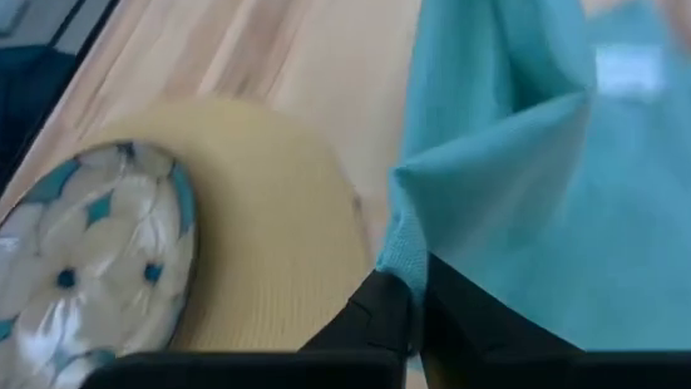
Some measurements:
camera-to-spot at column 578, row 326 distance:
19.1 centimetres
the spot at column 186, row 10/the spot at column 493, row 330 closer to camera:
The spot at column 493, row 330
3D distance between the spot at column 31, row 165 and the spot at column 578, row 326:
49.0 centimetres
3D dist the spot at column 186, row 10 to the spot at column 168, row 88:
10.1 centimetres
